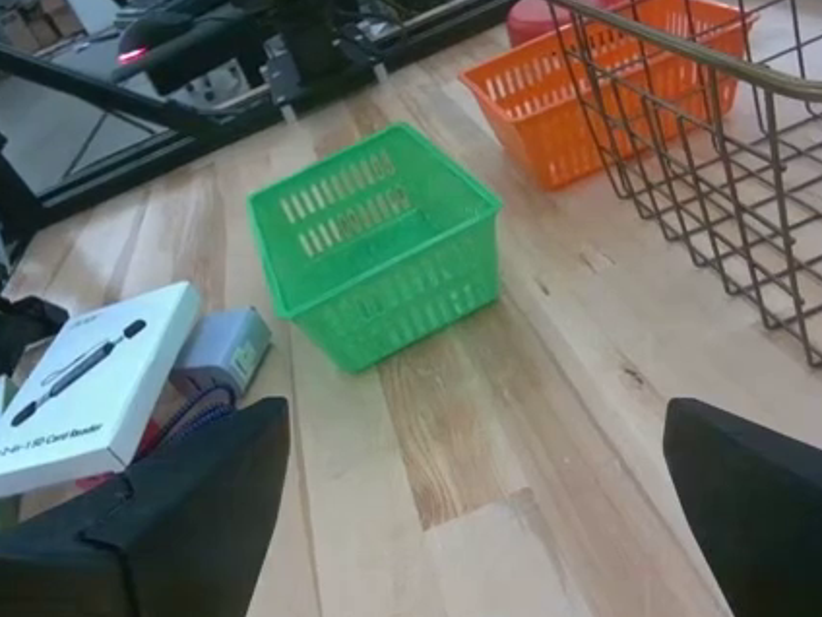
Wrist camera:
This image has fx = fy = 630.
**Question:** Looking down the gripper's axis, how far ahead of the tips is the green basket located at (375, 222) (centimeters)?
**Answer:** 31.6 centimeters ahead.

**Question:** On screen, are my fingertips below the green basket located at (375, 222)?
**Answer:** Yes.

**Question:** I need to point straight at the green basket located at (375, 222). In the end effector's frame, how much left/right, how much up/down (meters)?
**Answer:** It's 0.041 meters to the left and 0.035 meters down.

